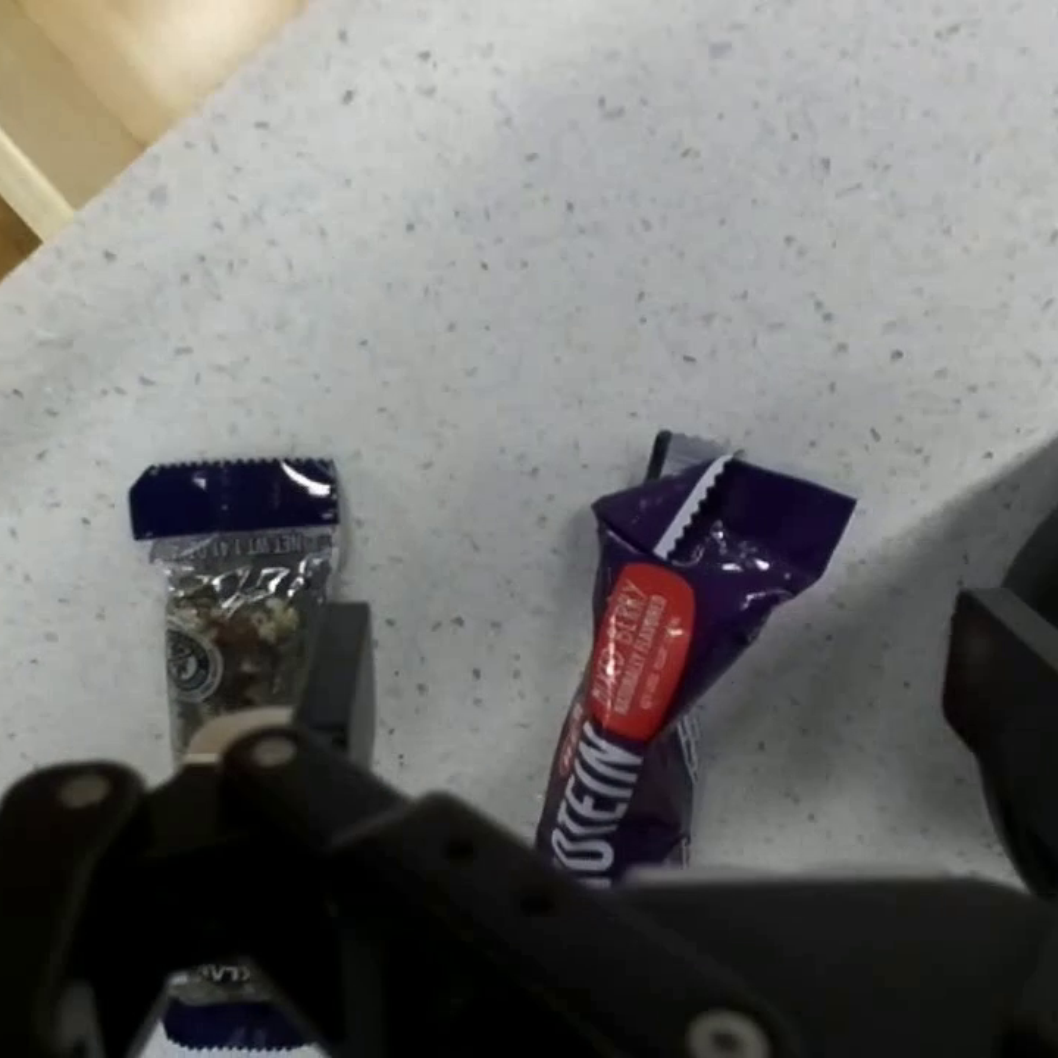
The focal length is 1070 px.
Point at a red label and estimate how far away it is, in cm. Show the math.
Position in the image: (642, 641)
Endpoints: (614, 733), (665, 569)
Apparent size = √((665 − 614)² + (733 − 569)²) = 172 px
Actual size ≈ 3.7 cm
Depth = focal length × actual size / apparent size = 1070 × 3.7 / 172 = 23.0 cm
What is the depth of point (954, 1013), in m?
0.079
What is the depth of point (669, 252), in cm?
21.7
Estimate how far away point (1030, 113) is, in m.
0.207
